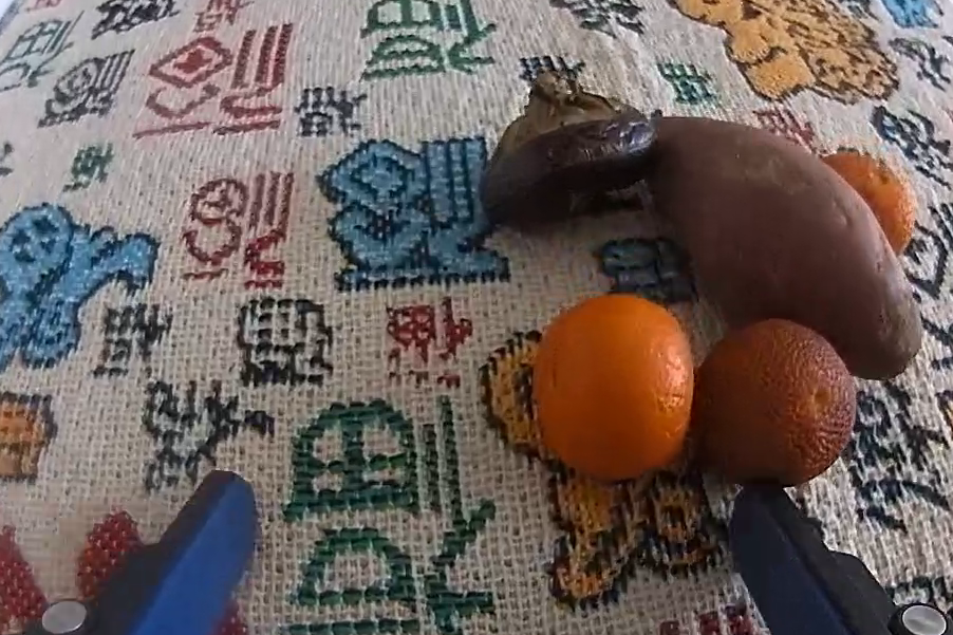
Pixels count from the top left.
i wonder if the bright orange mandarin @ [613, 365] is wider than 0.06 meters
no
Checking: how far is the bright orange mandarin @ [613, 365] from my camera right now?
about 0.103 meters
